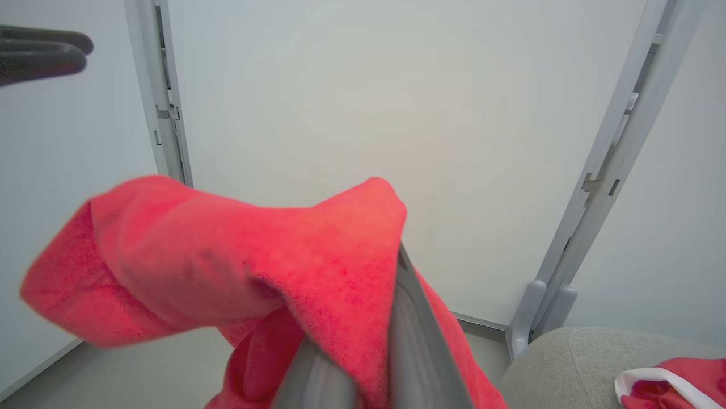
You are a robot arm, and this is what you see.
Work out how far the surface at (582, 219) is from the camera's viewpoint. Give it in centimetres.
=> 57.4
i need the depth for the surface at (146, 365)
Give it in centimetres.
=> 60.5
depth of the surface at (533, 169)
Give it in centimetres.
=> 56.1
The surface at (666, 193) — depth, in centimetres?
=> 50.7
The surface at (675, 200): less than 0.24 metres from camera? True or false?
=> False.
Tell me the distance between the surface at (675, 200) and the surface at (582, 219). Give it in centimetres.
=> 15.9
